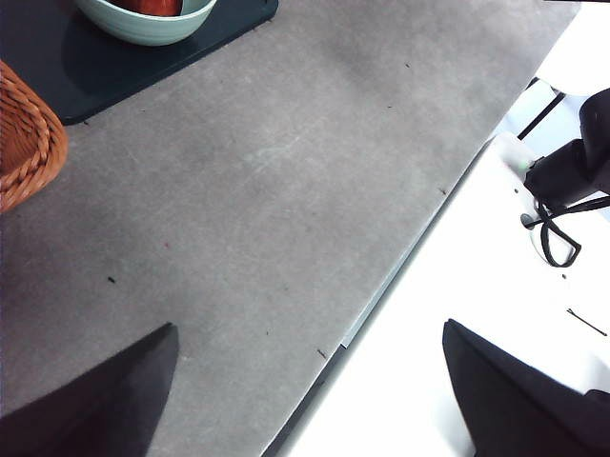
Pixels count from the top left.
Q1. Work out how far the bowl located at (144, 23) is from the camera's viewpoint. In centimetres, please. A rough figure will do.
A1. 31 cm

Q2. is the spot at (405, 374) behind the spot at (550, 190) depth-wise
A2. no

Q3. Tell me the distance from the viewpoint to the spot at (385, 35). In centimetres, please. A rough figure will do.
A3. 50 cm

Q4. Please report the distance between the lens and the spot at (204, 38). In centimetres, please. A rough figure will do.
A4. 39 cm

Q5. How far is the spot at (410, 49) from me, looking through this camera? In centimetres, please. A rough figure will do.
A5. 51 cm

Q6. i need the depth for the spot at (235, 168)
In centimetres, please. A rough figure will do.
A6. 36 cm

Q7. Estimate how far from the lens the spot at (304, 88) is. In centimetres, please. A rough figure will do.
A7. 42 cm

